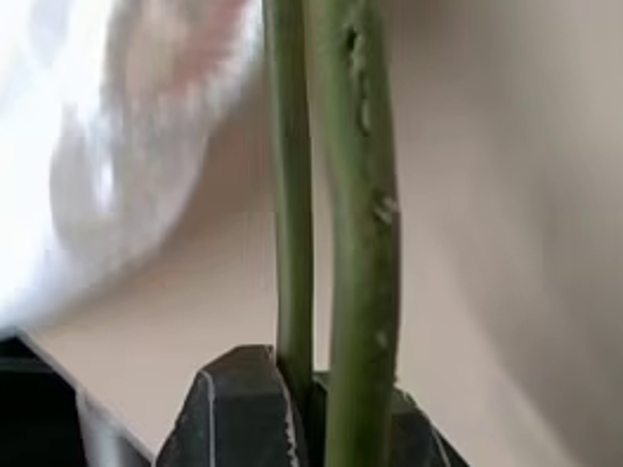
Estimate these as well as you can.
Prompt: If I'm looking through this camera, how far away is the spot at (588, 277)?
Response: 11.3 centimeters

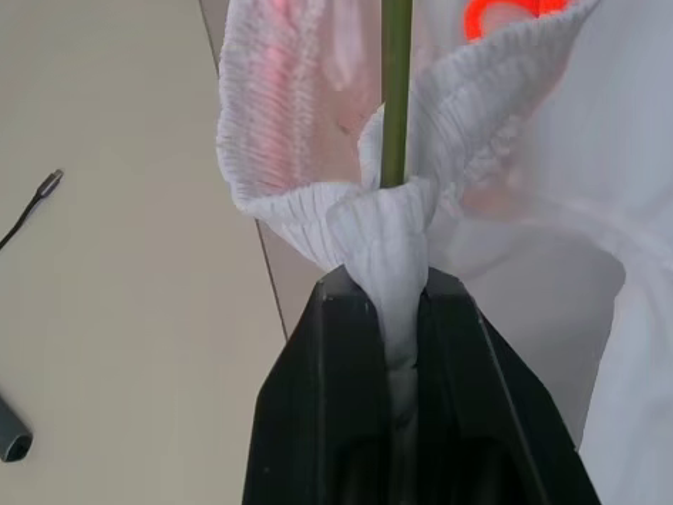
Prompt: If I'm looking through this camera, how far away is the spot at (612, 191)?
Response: 25.2 centimeters

